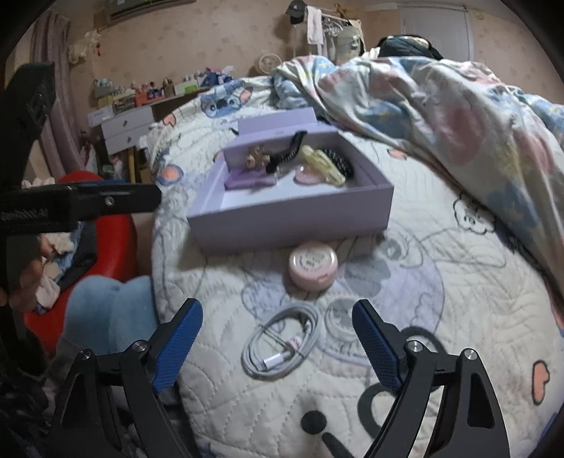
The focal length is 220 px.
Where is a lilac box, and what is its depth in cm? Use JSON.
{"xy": [288, 214], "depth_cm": 21.4}
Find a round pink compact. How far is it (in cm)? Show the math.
Location: (314, 263)
Edge pixels: (289, 261), (336, 271)
Span in pixels = √((336 - 289)² + (271 - 261)²) = 48 px
Physical span ≈ 4.7 cm
Depth = focal length · physical span / span in pixels = 220 · 4.7 / 48 = 21.5 cm
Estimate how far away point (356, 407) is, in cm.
11.7
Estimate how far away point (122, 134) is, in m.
1.09
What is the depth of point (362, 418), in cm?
11.0
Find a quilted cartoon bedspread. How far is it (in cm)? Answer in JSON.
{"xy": [404, 112], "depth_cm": 38.3}
